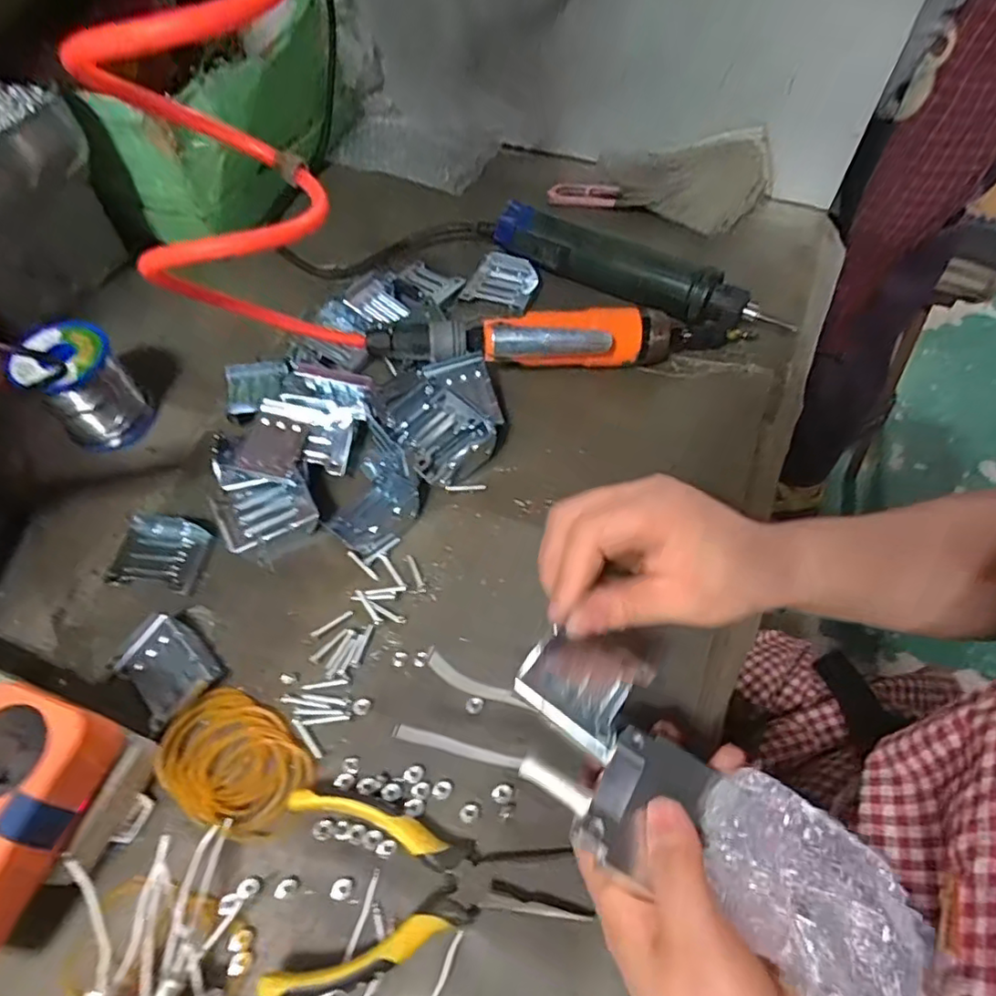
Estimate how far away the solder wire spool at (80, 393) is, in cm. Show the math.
Edges: (29, 334), (145, 435)
Physical size across the line of sight ≈ 11.3 cm
Size in the image = sqrt((145 - 29)^2 + (435 - 334)^2) = 154 px
Focal length ≈ 580 px
Depth = focal length * physical size / size in the image = 580 * 11.3 / 154 = 42.6 cm
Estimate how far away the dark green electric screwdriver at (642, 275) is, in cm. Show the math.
Edges: (493, 227), (793, 330)
Physical size across the line of sight ≈ 26.2 cm
Size in the image = sqrt((793 - 493)^2 + (330 - 227)^2) = 317 px
Depth = focal length * physical size / size in the image = 580 * 26.2 / 317 = 47.9 cm
